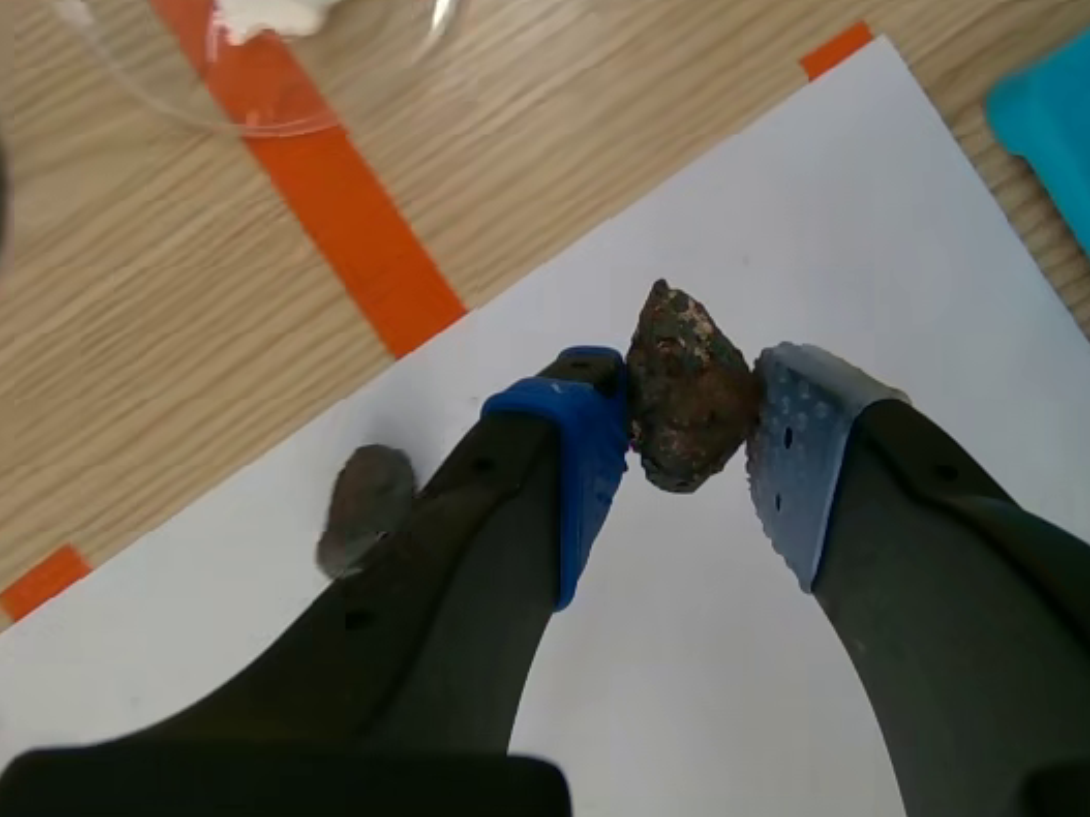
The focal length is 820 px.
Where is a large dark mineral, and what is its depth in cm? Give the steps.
Location: (695, 396)
Edges: (630, 387), (758, 382)
Size in the image = sqrt((758 - 630)^2 + (387 - 382)^2) = 128 px
Actual size: about 2.1 cm
Depth = focal length * actual size / size in the image = 820 * 2.1 / 128 = 13.5 cm
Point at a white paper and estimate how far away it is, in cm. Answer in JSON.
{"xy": [695, 698], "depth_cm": 18.7}
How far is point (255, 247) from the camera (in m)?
0.182
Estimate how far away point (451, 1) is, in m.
0.186
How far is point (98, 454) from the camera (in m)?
0.180
